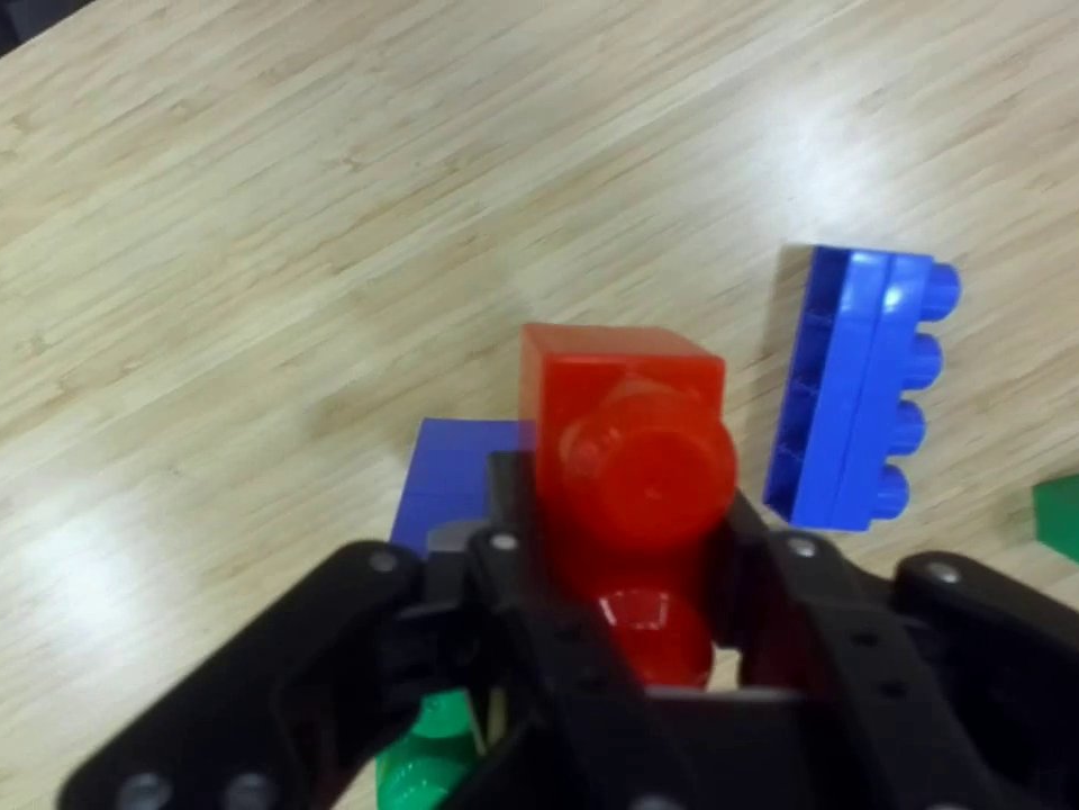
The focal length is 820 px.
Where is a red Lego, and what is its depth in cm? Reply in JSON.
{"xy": [622, 386], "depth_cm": 14.0}
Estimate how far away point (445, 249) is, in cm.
36.3
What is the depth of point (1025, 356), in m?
0.400
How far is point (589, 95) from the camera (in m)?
0.351
